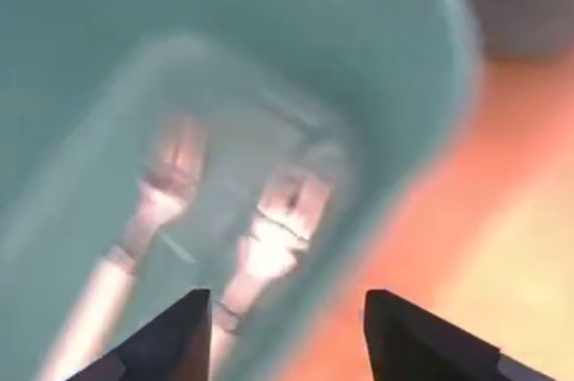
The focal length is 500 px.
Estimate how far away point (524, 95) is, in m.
0.237
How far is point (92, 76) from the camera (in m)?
0.262
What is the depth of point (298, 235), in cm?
24.7
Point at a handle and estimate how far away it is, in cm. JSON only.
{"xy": [92, 314], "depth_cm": 26.3}
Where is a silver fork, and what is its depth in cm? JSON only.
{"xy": [275, 243], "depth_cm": 24.9}
